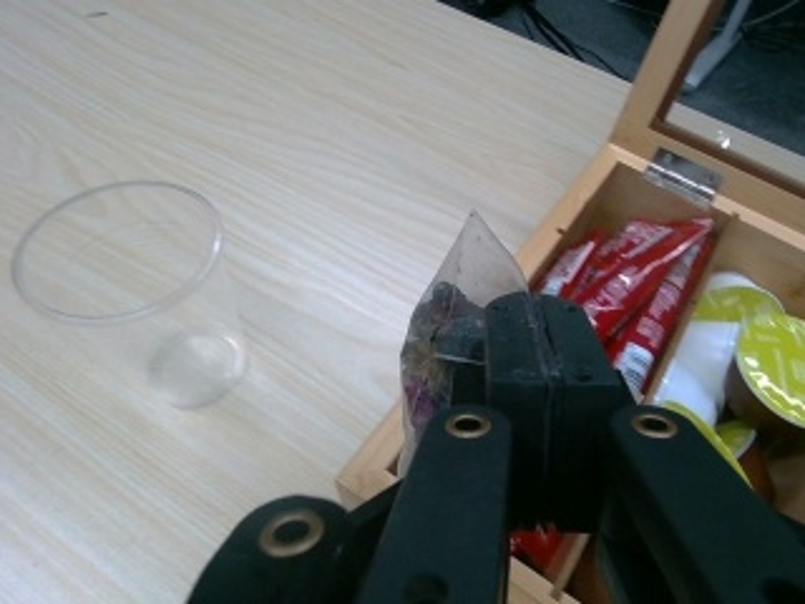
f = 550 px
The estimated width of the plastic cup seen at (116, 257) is 7 cm.
